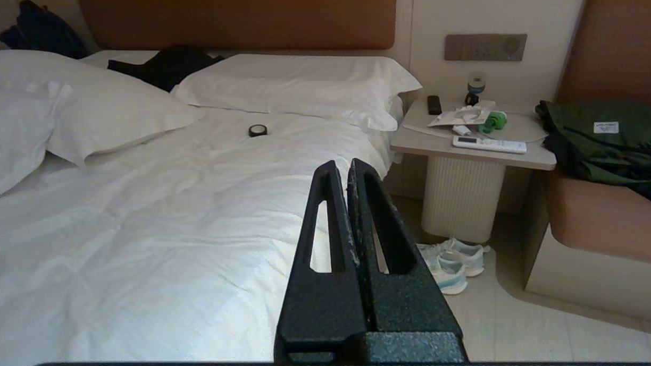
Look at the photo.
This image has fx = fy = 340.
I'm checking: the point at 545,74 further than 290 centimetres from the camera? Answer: no
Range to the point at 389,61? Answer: around 130.4 centimetres
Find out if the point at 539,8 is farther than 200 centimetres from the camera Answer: no
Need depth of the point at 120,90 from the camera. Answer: around 102.1 centimetres
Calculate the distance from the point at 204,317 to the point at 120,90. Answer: around 83.5 centimetres
